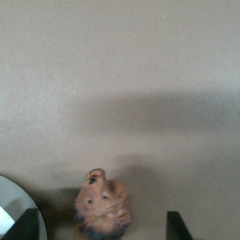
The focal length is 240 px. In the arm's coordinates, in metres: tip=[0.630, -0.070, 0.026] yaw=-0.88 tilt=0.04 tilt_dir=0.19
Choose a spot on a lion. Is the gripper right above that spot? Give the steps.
Lion: pixel (100, 220)
Going straight down, the gripper lands at: (102, 226)
Error right in the picture: about 0.001 m
Error up in the picture: about 0.024 m
Picture right, in the arm's axes = (cos(yaw), sin(yaw)) = (cos(-0.88), sin(-0.88)) = (0.637, -0.771)
Picture up, in the arm's axes = (-sin(yaw), cos(yaw)) = (0.771, 0.637)
Move = error right * picture right + error up * picture up = 0.001 * (0.637, -0.771) + 0.024 * (0.771, 0.637) = (0.019, 0.015) m
Goal = tip + move = (0.630, -0.070) + (0.019, 0.015) = (0.649, -0.055) m
Distance to move = sqrt(0.019^2 + 0.015^2) = 0.024 m
Lined up (within 0.02 m)? 0.024 >= 0.02, so no
